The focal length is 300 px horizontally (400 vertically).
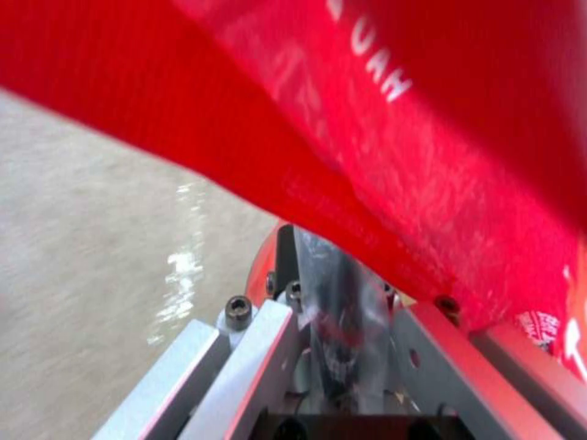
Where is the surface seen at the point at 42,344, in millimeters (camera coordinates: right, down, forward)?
(-299, 113, 353)

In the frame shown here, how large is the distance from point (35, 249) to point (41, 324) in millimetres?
84

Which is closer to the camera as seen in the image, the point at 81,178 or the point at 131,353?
the point at 131,353

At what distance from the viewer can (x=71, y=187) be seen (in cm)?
45.2

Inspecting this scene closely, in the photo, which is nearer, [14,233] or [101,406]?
[101,406]

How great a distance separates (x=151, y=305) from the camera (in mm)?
410

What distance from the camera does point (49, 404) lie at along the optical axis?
331 millimetres

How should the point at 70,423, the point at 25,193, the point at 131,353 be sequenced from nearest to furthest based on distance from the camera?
the point at 70,423 → the point at 131,353 → the point at 25,193

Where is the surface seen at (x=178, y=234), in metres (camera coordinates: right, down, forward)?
(-0.181, 0.019, 0.468)

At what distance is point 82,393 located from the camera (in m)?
0.343

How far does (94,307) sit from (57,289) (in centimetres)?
5.0

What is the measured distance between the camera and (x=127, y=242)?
440mm

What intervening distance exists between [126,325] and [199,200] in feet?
0.608

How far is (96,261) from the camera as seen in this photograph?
0.414 m

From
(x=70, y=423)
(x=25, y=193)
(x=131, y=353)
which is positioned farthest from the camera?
(x=25, y=193)

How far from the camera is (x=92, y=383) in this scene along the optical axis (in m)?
0.351

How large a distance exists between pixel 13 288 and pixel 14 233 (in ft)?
0.210

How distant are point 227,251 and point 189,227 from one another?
0.068 metres

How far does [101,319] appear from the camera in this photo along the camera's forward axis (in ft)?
1.260

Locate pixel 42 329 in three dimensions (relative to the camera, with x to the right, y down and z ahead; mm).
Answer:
(-305, 101, 360)

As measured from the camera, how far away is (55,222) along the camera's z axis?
16.61 inches

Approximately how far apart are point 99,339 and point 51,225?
151mm

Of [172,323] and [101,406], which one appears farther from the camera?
[172,323]
